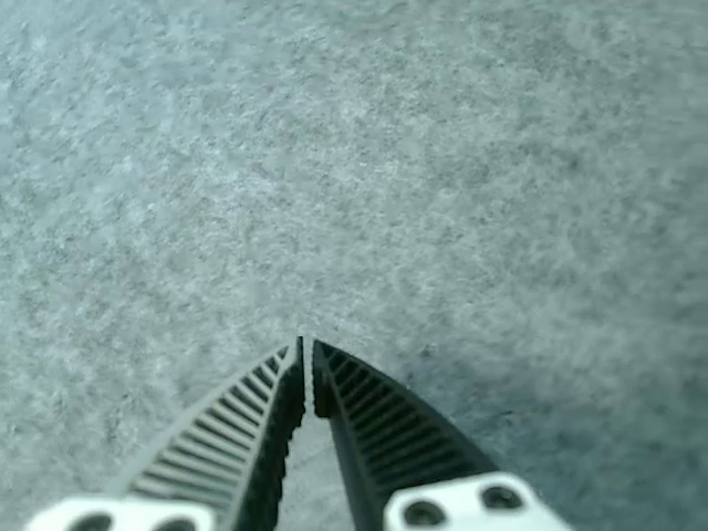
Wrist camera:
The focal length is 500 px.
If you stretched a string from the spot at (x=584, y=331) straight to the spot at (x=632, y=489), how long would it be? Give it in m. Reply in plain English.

I get 0.04m.

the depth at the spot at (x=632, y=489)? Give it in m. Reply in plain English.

About 0.14m.

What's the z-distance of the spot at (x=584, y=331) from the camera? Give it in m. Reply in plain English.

Looks like 0.15m.

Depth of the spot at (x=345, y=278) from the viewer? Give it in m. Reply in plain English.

It's about 0.16m away.

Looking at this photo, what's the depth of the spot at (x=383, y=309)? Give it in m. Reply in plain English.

It's roughly 0.16m from the lens.

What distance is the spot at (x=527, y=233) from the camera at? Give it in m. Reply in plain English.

0.15m from the camera.

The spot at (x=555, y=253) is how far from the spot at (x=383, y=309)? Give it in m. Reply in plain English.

It comes to 0.05m.

